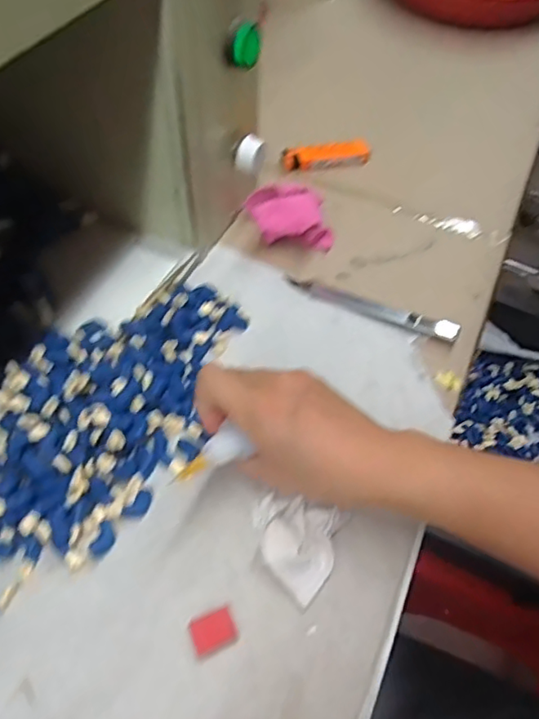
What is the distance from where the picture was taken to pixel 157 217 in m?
0.436

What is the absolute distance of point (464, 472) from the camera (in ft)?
0.992

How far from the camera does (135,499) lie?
1.118 ft

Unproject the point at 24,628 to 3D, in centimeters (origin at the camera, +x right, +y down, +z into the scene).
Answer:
(-12.8, 14.0, 30.5)

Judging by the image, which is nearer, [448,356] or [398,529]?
[398,529]

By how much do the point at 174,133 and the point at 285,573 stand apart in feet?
0.901

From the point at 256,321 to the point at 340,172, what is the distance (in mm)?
190

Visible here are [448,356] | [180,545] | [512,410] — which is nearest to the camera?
[180,545]

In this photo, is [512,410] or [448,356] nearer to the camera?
[448,356]

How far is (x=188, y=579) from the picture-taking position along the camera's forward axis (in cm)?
31.8

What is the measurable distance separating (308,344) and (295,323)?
2.1 cm

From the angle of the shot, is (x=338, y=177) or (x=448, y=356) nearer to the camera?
(x=448, y=356)

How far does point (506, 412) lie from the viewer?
2.136 ft

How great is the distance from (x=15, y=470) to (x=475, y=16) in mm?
709

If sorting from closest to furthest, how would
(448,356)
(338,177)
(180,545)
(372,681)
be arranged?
(372,681) → (180,545) → (448,356) → (338,177)

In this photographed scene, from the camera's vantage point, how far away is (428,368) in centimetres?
40.6

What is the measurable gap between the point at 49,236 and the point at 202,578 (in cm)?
27.9

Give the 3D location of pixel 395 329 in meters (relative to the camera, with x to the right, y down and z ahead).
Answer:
(0.093, -0.022, 0.419)

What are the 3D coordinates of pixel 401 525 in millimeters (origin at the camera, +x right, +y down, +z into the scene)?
(77, 98, 336)

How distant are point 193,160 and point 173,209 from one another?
0.043m

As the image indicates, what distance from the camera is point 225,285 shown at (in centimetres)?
44.7

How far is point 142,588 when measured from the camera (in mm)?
314

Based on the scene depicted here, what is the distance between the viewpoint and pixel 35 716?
28.2cm
